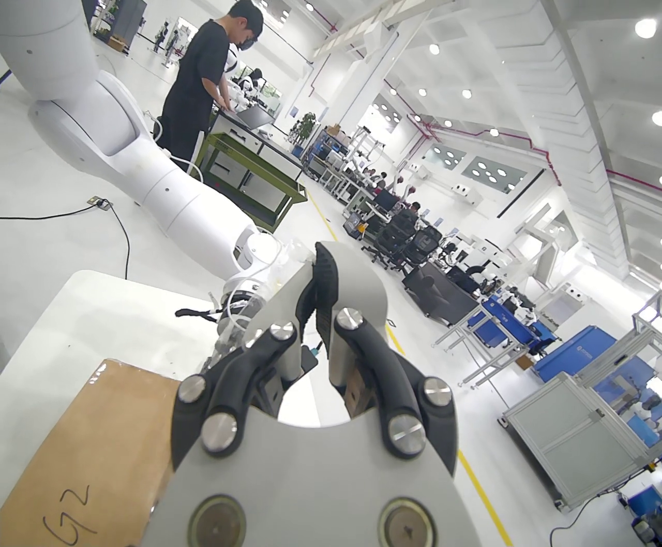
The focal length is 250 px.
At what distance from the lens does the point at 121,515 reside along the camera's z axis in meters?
0.203

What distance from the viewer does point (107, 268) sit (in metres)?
1.232

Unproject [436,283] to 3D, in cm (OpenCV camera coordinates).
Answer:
(177.9, 27.7, 368.8)

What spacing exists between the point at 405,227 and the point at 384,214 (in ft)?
1.838

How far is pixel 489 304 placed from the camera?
269.0cm

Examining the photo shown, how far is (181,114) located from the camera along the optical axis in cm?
149.4

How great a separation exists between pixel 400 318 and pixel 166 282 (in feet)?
8.135

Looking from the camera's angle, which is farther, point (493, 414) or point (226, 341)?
point (493, 414)

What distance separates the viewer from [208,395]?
0.069 meters

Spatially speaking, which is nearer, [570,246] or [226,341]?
[226,341]

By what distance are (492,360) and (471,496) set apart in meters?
1.430

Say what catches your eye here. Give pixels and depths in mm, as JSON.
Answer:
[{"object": "box", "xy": [88, 456], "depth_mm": 223}]

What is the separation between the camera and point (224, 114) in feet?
5.117

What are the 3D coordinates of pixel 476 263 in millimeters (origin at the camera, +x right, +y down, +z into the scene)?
(2379, -22, 3642)

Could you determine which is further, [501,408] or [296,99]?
[296,99]

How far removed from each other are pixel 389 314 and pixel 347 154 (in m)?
4.277

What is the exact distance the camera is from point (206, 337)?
0.594 metres

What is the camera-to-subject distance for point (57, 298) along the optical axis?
471 millimetres
